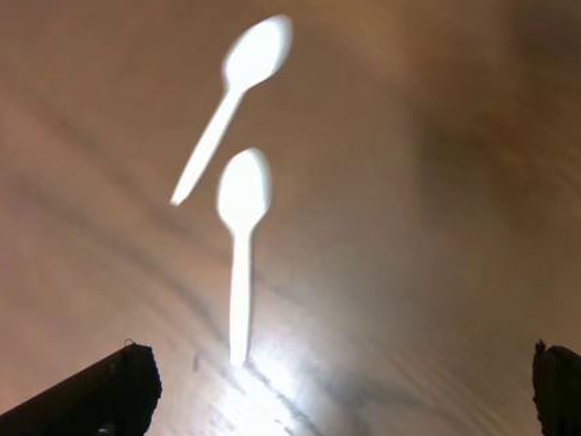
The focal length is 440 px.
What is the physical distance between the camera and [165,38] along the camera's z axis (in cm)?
38.4

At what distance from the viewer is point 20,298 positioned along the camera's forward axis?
0.396 m

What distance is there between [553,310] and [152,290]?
1.042ft

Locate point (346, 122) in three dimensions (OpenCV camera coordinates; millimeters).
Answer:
(45, -77, 351)

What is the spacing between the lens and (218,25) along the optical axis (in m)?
0.376

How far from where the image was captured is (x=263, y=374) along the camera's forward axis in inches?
13.92

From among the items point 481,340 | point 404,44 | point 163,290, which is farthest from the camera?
point 163,290

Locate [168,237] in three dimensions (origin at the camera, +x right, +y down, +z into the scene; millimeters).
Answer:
(-98, 16, 374)

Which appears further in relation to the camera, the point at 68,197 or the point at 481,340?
the point at 68,197

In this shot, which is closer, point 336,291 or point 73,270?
point 336,291

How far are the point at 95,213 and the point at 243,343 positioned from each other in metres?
0.165

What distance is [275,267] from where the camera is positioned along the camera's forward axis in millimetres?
356

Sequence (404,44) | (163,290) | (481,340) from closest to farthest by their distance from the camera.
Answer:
(481,340)
(404,44)
(163,290)

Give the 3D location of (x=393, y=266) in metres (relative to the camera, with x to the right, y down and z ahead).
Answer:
(0.081, 0.038, 0.339)

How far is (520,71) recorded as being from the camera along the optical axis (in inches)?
12.88

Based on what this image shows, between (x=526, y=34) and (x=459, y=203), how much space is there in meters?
0.146

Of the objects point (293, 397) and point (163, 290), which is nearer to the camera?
point (293, 397)

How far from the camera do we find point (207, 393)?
36.1cm

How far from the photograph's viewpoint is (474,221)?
0.328 meters

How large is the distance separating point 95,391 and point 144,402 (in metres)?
0.020

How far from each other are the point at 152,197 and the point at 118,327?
4.34 inches

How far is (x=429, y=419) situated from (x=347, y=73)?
28.0 centimetres

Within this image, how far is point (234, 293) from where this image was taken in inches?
14.20
